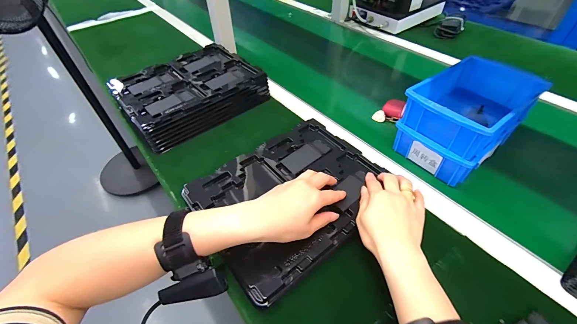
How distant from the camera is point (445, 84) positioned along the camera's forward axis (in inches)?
19.25

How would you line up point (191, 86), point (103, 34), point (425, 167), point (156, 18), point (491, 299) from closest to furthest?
point (491, 299), point (425, 167), point (191, 86), point (103, 34), point (156, 18)

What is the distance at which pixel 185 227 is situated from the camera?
0.284m

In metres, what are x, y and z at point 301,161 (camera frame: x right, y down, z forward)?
(0.021, 0.000, 0.456)

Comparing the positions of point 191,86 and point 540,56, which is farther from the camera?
point 540,56

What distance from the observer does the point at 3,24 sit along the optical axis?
75.9cm

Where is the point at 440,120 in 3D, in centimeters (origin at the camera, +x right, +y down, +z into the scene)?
(22.4, -6.2, 40.4)

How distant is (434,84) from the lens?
0.466m

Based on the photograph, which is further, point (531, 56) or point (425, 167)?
point (531, 56)

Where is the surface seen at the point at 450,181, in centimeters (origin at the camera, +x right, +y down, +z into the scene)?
(26.0, 3.1, 43.8)

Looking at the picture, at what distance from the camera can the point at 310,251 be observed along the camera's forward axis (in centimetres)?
34.5

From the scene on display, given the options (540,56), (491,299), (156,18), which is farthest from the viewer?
(156,18)

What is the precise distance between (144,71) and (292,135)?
0.363 meters

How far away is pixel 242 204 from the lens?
0.317 m

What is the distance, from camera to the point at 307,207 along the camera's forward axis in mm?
322

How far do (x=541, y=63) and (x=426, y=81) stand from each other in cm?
62.8

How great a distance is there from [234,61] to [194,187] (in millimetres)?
341

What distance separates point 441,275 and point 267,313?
0.223m

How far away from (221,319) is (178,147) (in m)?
0.544

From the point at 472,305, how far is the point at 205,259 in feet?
1.024

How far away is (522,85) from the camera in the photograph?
46.0cm

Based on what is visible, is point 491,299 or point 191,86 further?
point 191,86

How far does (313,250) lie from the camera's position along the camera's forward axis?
346mm
